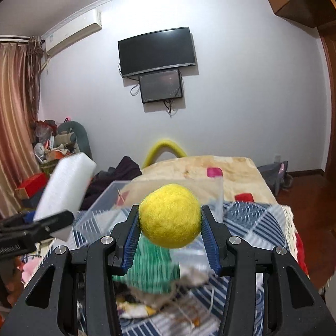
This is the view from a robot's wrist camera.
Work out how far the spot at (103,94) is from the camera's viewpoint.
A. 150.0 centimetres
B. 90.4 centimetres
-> A.
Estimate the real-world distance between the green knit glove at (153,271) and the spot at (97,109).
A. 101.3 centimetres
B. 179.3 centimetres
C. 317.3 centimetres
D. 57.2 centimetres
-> B.
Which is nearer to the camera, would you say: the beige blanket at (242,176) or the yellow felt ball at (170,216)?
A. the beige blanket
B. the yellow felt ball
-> B.
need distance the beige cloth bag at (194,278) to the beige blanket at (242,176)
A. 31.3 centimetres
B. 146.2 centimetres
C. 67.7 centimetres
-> C.
